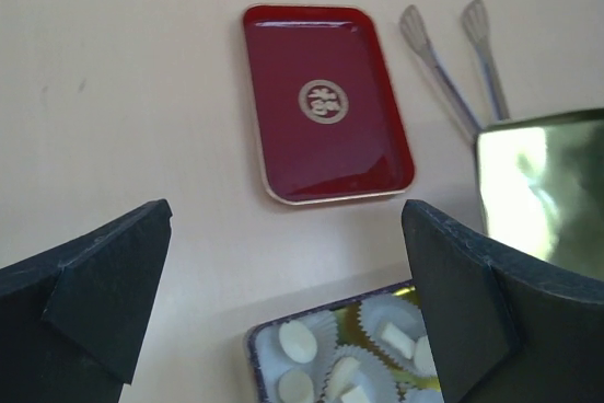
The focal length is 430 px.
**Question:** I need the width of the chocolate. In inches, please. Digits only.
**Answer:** 1.0

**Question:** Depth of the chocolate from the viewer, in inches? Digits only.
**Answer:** 14.0

